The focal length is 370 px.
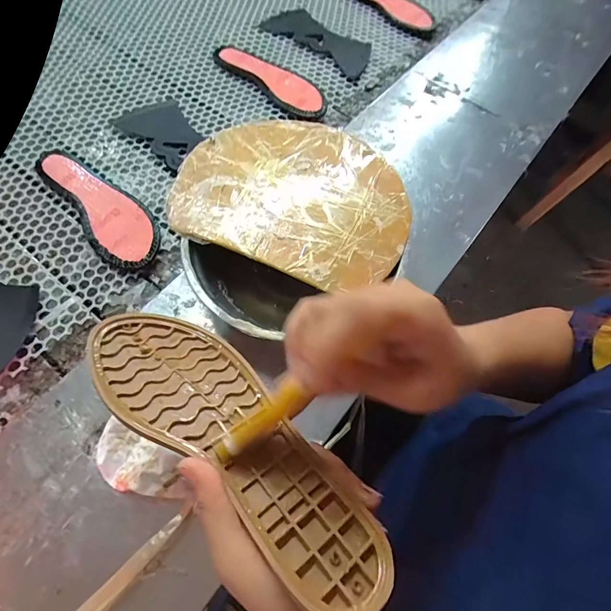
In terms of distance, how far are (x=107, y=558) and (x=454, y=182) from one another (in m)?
0.547

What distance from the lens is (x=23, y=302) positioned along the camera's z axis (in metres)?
0.420

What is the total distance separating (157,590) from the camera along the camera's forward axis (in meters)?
0.296

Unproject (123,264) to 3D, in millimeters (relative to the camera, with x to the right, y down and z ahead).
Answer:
(-214, -48, 441)

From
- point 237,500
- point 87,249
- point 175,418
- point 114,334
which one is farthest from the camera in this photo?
point 87,249

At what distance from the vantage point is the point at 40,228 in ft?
1.520

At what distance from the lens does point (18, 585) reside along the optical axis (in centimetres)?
29.3

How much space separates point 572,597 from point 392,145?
1.635ft

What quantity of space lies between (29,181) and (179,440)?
18.25 inches

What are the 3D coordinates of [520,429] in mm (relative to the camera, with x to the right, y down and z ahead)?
(155, 90, 271)

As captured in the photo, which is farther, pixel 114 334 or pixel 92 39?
pixel 92 39

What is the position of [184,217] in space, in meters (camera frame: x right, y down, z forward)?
(-0.119, -0.087, 0.370)

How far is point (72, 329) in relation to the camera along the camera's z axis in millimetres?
412

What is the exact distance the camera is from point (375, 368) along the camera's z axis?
19.4 cm

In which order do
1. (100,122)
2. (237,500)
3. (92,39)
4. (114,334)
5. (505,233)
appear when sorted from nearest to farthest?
1. (237,500)
2. (114,334)
3. (100,122)
4. (92,39)
5. (505,233)

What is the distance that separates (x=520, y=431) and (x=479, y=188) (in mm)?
361

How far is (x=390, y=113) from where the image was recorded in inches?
21.40

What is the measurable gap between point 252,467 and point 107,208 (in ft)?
1.292

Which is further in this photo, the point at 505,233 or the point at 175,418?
the point at 505,233

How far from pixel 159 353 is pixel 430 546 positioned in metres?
0.241

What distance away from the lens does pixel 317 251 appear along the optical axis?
361mm

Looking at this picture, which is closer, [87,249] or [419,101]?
[87,249]

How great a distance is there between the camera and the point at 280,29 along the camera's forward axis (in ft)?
2.085
